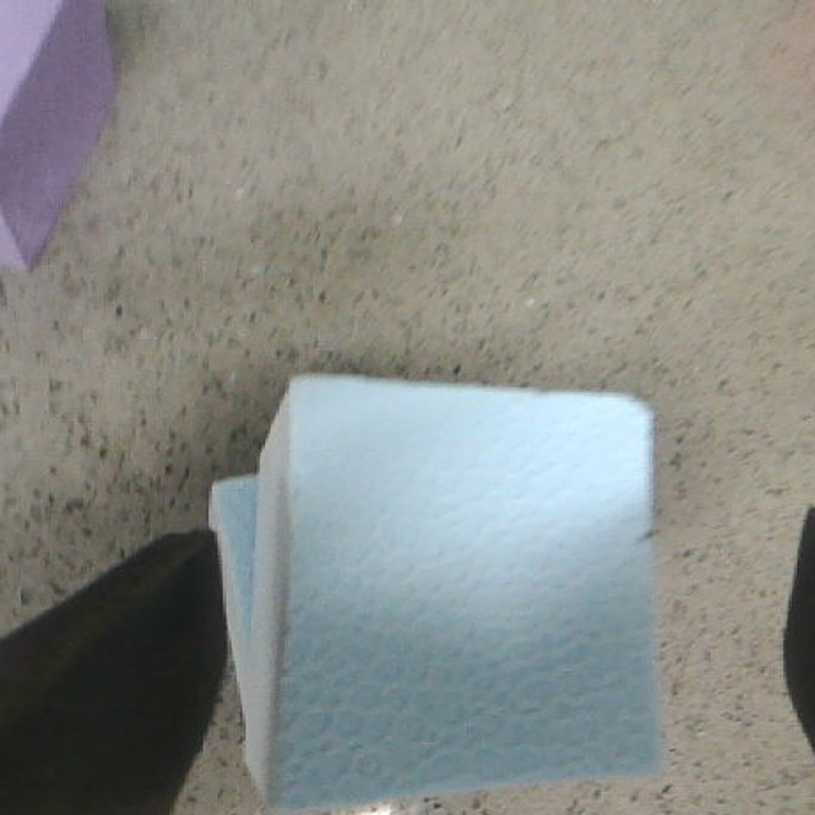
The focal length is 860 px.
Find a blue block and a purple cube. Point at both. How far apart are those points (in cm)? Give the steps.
Blue block: at (437, 552), depth ≈ 12.7 cm
Purple cube: at (29, 87), depth ≈ 19.0 cm
Offset in the image plane ≈ 13.0 cm
Depth offset = 19.0 − 12.7 = 6.3 cm
Distance = √(offset in the image plane² + depth offset²) = √(13.0² + 6.3²) = 14.4 cm
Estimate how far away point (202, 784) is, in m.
0.218
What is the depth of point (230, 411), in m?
0.242
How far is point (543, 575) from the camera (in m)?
0.132
